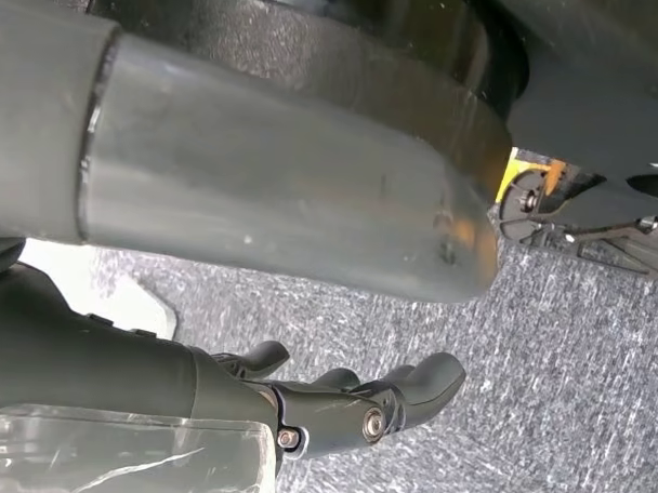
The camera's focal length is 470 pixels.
**Is the spot at pixel <637, 294> farther from the camera than the spot at pixel <372, 489>, or is it the other way around?**
spot at pixel <372, 489>

**Is the spot at pixel <485, 394> farther from the camera than the spot at pixel <614, 401>, or is it the other way around?**
spot at pixel <485, 394>

**Tell me the distance between the camera and the spot at pixel <556, 457>. I need it in m.**
0.668

